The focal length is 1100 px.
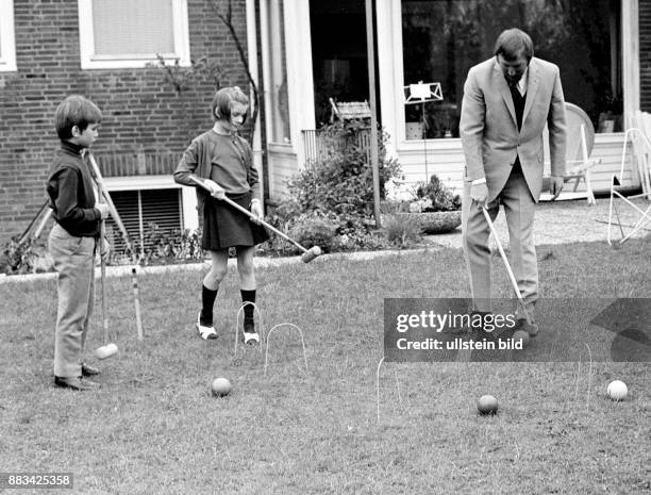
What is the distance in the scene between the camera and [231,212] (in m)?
6.98

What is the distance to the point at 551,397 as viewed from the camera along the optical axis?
5.56m

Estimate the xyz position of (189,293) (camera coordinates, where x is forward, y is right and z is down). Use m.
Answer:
(8.53, -1.05, 0.36)

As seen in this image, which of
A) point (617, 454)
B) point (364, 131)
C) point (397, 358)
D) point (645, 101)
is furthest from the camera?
point (645, 101)

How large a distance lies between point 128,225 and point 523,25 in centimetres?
552

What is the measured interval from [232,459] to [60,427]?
1.06 meters

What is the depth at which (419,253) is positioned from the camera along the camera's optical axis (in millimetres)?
9695

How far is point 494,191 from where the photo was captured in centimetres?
661

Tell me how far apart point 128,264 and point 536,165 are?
490cm

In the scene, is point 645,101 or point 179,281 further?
point 645,101

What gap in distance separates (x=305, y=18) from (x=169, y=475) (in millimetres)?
8860

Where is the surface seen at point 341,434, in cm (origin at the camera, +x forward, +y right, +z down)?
(507, 8, 86)

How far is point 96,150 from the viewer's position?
42.2ft

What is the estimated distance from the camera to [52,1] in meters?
12.7

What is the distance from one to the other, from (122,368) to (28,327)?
142 centimetres

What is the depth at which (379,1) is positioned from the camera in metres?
12.8

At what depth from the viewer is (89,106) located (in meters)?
6.09

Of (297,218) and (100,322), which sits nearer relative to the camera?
(100,322)

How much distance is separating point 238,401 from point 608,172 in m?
9.28

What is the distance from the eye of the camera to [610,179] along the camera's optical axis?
1368 cm

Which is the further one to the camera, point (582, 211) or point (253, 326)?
point (582, 211)

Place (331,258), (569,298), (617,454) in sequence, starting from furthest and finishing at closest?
(331,258) > (569,298) > (617,454)

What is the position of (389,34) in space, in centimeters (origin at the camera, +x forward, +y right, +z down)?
(1295, 76, -251)
